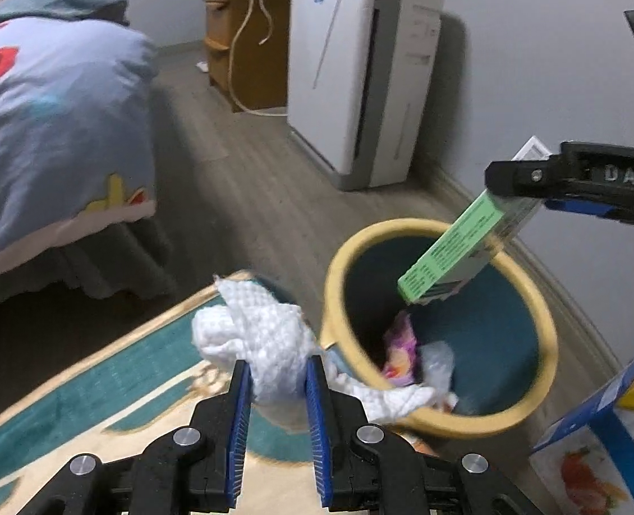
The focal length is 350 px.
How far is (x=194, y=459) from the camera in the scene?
0.212 feet

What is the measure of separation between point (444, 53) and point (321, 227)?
1.910ft

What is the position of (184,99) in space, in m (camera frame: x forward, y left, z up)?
(1.391, 0.588, 0.742)

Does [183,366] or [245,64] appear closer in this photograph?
[183,366]

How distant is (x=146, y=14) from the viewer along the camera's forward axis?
1959 millimetres

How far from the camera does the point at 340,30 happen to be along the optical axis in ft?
2.21

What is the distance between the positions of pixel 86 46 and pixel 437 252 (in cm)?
41.1

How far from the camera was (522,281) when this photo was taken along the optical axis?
1.189ft

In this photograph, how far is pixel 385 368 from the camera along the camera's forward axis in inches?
17.77

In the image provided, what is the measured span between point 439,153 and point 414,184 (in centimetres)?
12.6

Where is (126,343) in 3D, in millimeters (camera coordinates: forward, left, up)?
(282, 178, -79)

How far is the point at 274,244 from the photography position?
74.2cm

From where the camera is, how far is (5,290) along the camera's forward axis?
364mm

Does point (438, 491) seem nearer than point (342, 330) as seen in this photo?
Yes

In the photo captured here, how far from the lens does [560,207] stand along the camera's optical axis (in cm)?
19.5

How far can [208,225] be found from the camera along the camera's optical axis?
767mm

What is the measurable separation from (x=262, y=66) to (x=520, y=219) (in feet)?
4.10

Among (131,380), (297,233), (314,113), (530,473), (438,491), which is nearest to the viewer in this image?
(438,491)

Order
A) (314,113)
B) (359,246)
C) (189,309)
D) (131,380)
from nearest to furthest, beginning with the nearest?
(131,380), (189,309), (359,246), (314,113)

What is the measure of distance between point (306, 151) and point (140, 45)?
74.5cm

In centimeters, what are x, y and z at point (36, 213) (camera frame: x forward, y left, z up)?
(27.8, 29.6, 5.5)

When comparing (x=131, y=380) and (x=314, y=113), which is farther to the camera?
(x=314, y=113)

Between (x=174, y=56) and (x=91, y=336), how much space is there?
243.1 centimetres
